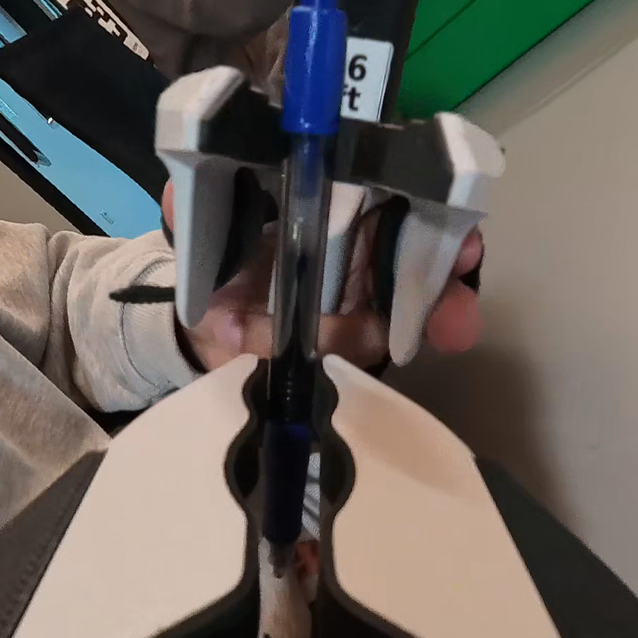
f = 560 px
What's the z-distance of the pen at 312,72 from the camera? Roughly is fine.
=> 10 centimeters
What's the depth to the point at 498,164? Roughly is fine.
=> 11 centimeters
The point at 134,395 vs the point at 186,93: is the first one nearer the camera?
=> no
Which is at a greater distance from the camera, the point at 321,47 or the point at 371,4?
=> the point at 371,4
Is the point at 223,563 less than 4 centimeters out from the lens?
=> no
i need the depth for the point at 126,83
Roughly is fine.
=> 123 centimeters
